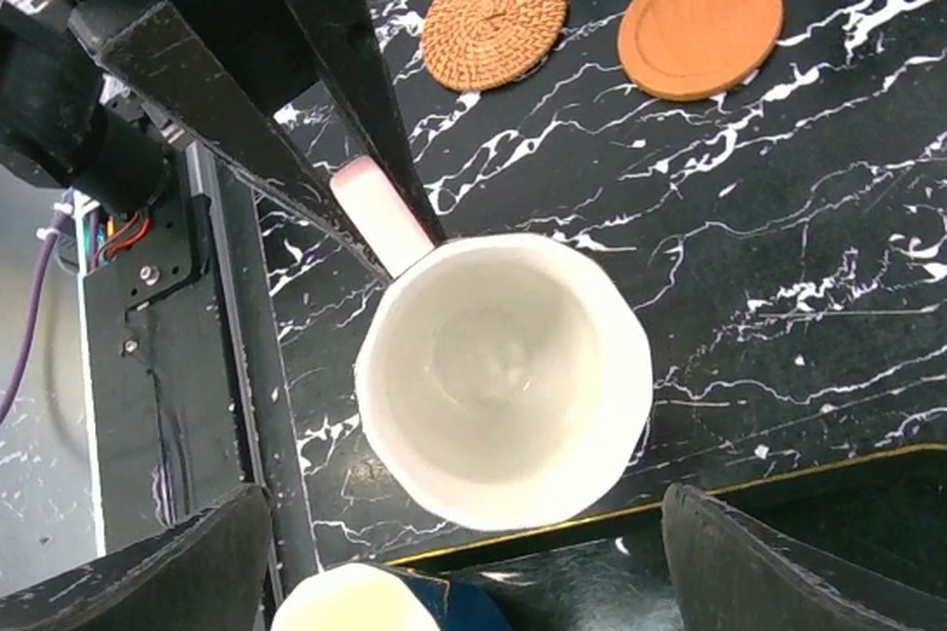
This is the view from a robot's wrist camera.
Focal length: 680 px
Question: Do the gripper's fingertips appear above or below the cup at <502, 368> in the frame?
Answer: below

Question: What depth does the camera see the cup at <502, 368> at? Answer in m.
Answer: 0.22

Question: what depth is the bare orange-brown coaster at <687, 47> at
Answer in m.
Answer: 0.38

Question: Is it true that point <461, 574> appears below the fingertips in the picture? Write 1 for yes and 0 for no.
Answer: 1

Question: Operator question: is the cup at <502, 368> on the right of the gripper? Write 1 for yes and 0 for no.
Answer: 1

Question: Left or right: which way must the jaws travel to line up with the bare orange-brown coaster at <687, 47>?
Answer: right

